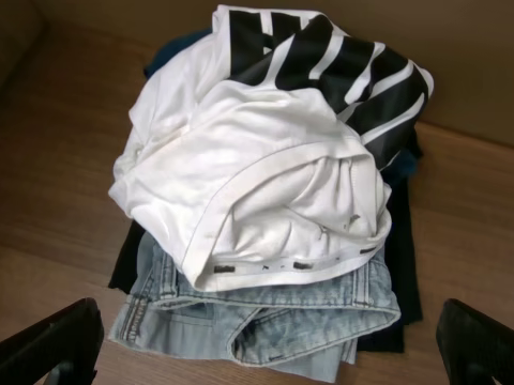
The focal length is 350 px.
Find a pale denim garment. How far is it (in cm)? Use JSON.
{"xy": [287, 327], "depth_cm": 28.4}
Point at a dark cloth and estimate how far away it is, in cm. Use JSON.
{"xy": [384, 340], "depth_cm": 31.5}
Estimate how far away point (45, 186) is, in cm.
37.0
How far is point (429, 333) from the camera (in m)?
0.33
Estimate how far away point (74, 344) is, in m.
0.08
